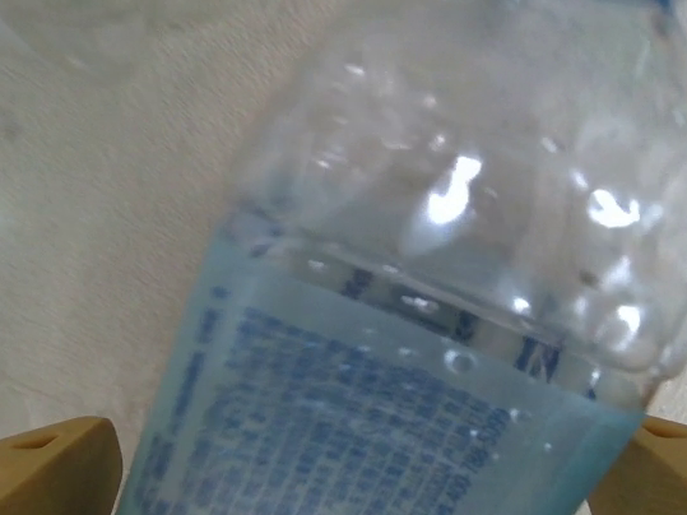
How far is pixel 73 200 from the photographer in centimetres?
10.5

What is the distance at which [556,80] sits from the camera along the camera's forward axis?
0.089 metres

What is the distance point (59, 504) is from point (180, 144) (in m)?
0.066

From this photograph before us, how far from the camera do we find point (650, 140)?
0.091 m

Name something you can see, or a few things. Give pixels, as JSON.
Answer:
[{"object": "clear blue-capped bottle", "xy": [445, 268]}]

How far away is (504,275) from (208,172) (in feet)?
0.205

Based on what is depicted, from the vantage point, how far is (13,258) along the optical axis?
0.110m

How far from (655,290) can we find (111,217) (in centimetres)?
11.3

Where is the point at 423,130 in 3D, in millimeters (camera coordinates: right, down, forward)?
(15, -24, 94)

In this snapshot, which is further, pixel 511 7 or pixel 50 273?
pixel 50 273

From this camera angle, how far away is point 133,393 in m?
0.117

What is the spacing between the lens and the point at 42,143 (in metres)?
0.102

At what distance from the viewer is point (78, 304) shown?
112 millimetres

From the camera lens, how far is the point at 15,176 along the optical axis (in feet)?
0.342

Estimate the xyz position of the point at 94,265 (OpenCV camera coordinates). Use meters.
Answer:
(-0.055, 0.002, 0.109)

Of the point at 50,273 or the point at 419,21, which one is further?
the point at 50,273
